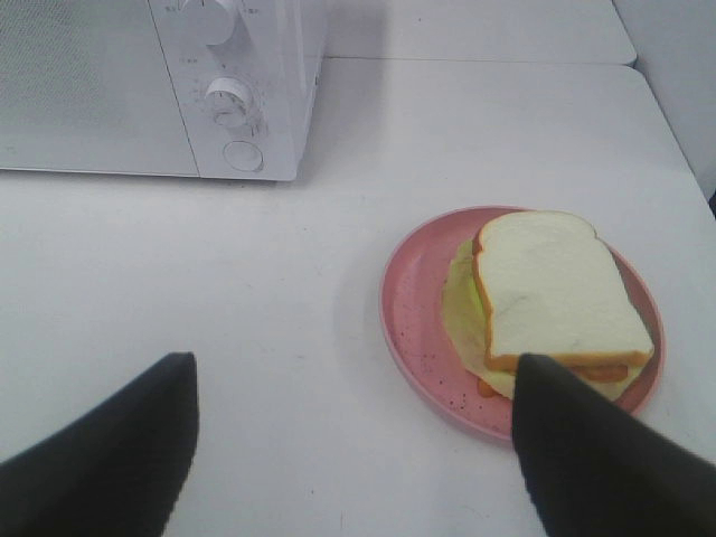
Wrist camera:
### Picture the gripper moving 10 centimeters forward the way it points: would its fingertips end up past the pink plate @ (426, 357)?
no

### Along the camera's axes, how far is it from the pink plate @ (426, 357) to the round button @ (244, 157) in each of left/right, up/down and forward/back? Report lengths in cm. Count right and up and forward as positive.
(-16, +17, +9)

### Is the tool center point of the end effector to the left of the top knob @ (213, 19)?
no

